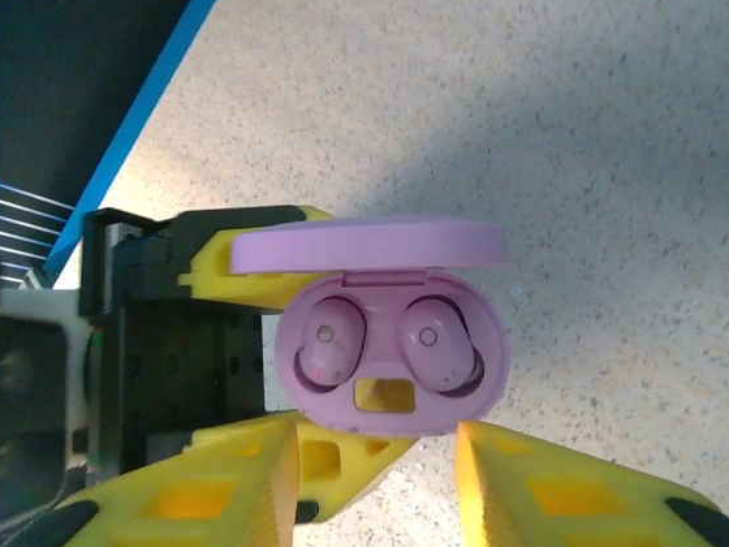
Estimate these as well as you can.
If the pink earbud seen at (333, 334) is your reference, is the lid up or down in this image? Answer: up
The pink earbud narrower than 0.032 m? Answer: Yes.
